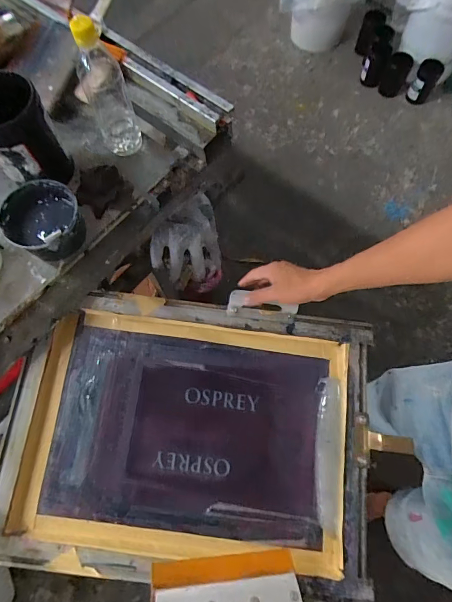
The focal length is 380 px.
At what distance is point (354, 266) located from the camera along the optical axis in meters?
0.526

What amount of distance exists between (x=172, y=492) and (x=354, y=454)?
30.1 cm

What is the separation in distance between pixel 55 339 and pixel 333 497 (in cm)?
52.7

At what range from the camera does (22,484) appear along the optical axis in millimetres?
602

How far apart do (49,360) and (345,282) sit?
499 millimetres

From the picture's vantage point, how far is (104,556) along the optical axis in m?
0.574

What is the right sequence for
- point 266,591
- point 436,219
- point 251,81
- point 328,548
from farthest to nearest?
point 251,81
point 328,548
point 266,591
point 436,219

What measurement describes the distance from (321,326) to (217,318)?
187 millimetres

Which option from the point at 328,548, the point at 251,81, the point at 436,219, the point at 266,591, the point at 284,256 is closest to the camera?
the point at 436,219

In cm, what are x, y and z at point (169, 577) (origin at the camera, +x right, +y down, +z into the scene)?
(-7.5, 36.4, 51.4)

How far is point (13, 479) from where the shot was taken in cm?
59.9

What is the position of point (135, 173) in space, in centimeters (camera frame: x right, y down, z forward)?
(-15.2, -21.4, 62.3)

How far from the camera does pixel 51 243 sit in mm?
536

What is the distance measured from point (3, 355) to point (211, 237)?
40.9cm

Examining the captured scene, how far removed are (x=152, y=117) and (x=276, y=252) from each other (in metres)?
0.868

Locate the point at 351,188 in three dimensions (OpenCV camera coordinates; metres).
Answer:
(0.505, -0.453, 1.513)

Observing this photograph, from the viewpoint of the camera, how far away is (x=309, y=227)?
146.0 cm

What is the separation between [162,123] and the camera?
2.218 feet

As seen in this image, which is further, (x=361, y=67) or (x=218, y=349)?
(x=361, y=67)

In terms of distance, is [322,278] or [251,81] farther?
[251,81]

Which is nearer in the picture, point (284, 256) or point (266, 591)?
point (266, 591)

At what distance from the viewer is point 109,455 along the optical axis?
0.617 metres

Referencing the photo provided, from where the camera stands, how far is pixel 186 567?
528 mm
